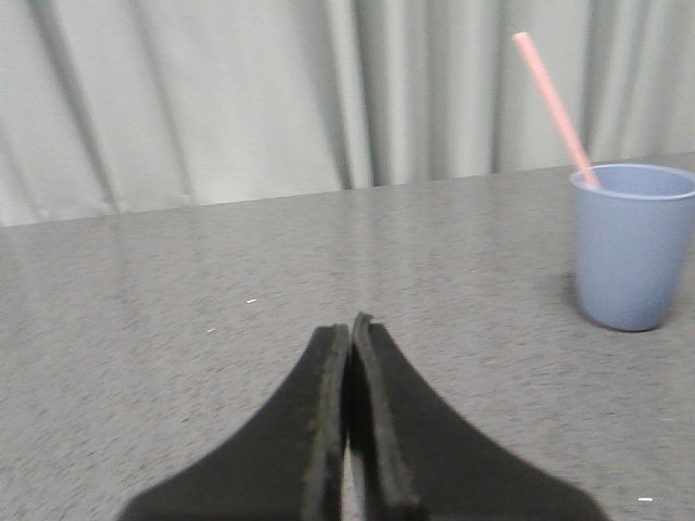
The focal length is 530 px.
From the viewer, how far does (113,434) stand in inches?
12.37

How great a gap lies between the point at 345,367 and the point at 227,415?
24.5 centimetres

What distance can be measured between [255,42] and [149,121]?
15.6 cm

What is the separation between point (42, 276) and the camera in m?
0.522

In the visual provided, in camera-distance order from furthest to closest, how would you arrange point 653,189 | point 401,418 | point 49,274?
point 49,274 → point 653,189 → point 401,418

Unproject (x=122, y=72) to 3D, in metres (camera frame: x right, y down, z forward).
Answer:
(-0.255, -0.185, 0.604)

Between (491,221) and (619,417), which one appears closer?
(619,417)

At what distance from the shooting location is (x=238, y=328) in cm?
41.3

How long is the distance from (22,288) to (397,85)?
0.485 meters

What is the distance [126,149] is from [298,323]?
0.366 m

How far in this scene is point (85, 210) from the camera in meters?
0.669

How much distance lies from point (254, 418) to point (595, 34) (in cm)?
80.0

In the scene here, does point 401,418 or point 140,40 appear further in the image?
point 140,40

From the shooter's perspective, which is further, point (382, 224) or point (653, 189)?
point (382, 224)

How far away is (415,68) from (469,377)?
46.9 centimetres

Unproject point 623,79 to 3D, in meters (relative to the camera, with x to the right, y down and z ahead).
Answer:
(0.378, -0.215, 0.738)

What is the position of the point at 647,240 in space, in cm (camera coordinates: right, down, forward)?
(18.8, 0.2, 33.8)

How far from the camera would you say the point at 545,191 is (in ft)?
2.183

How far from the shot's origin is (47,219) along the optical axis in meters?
0.667

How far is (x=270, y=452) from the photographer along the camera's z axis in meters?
0.068

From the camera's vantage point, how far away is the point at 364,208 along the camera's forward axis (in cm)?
64.6

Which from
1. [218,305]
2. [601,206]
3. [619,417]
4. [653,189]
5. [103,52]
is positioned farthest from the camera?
[103,52]

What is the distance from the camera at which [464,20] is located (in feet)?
2.227
